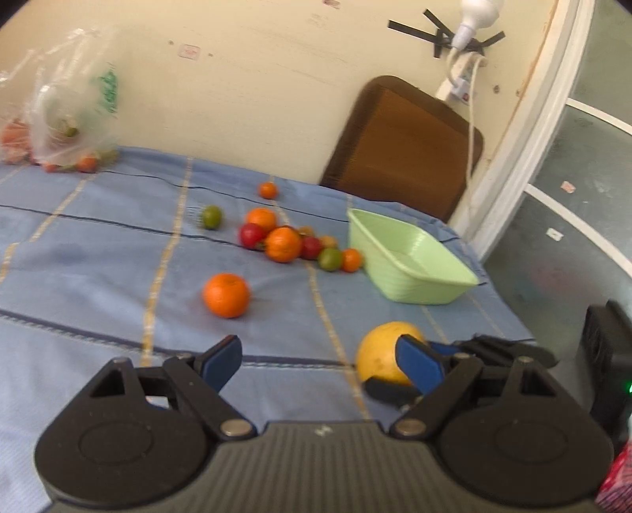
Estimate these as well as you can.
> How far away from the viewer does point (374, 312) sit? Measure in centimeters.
It's 32.4cm away.
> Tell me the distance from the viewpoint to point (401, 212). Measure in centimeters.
64.6cm or so.
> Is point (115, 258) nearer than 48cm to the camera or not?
yep
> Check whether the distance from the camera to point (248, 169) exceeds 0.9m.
nope
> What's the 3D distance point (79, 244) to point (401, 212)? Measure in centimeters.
About 60.9cm.
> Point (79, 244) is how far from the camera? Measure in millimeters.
Estimated at 212mm.
